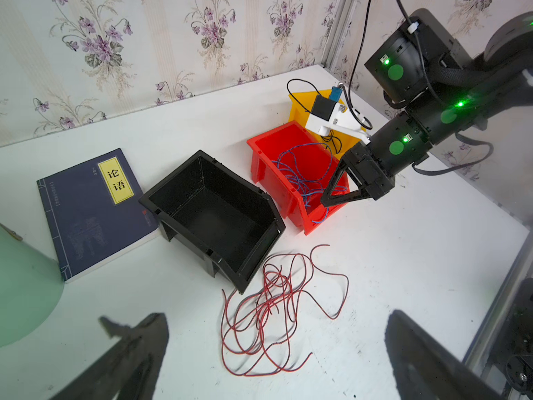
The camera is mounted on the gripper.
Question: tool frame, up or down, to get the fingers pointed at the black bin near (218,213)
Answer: Down.

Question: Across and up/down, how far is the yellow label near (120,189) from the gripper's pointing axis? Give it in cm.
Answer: Left by 26.4 cm, then down by 8.4 cm.

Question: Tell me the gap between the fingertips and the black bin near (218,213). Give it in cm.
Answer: Approx. 32.5 cm.

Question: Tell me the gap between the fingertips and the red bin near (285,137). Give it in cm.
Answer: Approx. 39.9 cm.

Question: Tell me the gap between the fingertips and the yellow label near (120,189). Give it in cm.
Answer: Approx. 39.8 cm.

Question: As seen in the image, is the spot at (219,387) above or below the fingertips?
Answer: Below.

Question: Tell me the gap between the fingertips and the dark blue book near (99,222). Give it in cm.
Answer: Approx. 37.6 cm.

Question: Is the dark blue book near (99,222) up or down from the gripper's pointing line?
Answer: Down.

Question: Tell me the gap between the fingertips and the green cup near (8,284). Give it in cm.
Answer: Approx. 30.6 cm.

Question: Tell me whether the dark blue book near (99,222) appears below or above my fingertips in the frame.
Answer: Above.

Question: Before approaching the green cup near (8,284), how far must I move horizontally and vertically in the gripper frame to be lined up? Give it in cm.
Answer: Left by 27.1 cm, then down by 9.5 cm.

